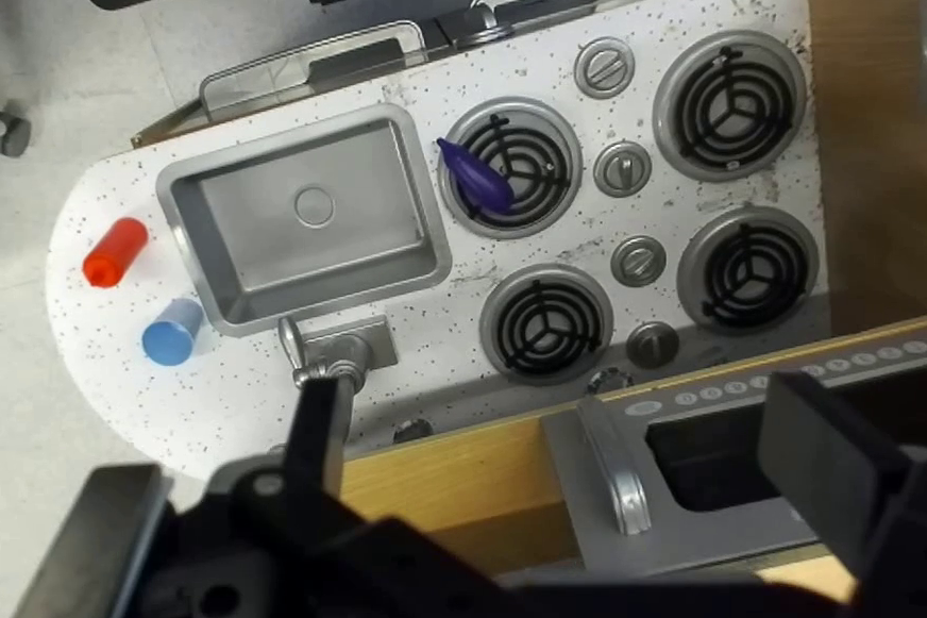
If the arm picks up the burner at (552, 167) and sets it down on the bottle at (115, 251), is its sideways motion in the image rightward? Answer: no
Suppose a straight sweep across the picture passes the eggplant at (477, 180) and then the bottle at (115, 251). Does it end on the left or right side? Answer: left
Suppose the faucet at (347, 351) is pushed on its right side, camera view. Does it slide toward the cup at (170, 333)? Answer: yes
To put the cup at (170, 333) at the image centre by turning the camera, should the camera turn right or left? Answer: left
